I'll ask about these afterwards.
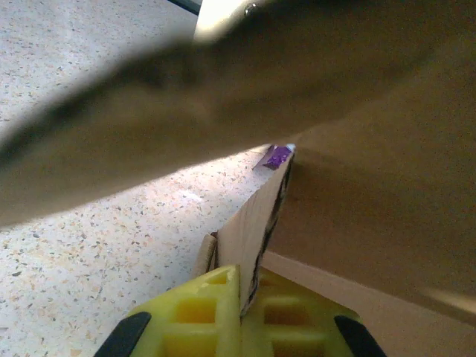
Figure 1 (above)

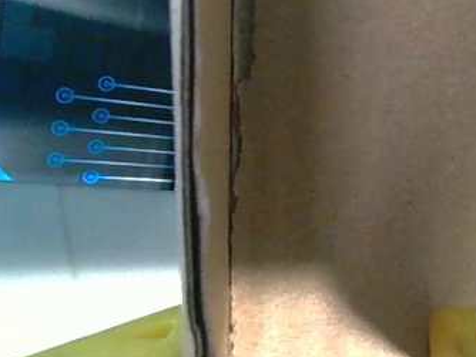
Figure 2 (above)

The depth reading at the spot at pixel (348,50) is 8 cm.
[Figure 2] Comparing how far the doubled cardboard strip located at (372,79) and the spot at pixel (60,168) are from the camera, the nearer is the doubled cardboard strip located at (372,79).
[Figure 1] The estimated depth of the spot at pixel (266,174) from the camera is 31 cm.
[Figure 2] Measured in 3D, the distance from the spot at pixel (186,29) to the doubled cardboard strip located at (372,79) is 3 cm.
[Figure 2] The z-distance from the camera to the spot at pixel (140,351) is 8 cm.
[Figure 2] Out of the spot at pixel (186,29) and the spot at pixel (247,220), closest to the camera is the spot at pixel (186,29).
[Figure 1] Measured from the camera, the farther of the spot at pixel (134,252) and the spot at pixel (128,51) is the spot at pixel (128,51).
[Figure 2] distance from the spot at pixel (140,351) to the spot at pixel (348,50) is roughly 5 cm
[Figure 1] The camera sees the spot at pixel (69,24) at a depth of 34 cm.
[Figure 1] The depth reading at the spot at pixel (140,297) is 19 cm.
